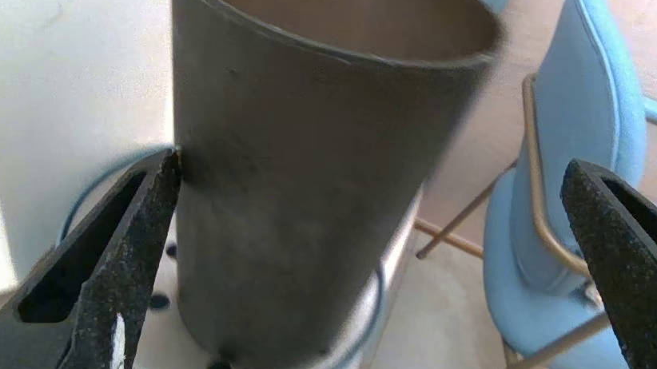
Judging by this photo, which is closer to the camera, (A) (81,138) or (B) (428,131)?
(B) (428,131)

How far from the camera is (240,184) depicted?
0.421 feet

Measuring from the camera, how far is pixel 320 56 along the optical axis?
0.323 feet

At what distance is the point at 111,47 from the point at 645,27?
108.7 centimetres

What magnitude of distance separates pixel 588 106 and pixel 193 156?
0.61 metres

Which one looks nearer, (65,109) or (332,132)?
(332,132)

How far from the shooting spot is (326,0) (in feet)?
0.54

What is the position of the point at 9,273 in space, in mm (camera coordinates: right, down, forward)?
(-125, 35, 203)

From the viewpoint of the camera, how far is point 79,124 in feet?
0.62

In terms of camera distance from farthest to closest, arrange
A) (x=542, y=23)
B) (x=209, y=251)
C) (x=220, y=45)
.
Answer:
(x=542, y=23)
(x=209, y=251)
(x=220, y=45)

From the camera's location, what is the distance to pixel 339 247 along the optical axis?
140 mm

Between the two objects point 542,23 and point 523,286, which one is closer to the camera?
point 523,286

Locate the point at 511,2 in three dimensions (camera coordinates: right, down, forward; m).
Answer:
(0.369, -0.367, 1.045)

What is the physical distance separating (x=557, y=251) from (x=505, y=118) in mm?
572

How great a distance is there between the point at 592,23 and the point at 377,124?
2.244ft

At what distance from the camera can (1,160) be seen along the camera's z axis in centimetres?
17.0

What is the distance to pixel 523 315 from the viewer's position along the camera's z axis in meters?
0.76

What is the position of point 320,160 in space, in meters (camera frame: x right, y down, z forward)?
(-0.002, -0.006, 0.116)

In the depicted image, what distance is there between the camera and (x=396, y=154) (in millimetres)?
118

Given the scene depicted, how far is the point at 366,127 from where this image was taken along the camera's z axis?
0.11 meters

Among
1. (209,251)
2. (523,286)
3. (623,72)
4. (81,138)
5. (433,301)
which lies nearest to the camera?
(209,251)

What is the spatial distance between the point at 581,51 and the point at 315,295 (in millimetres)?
656

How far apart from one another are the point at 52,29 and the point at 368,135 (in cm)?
11.2
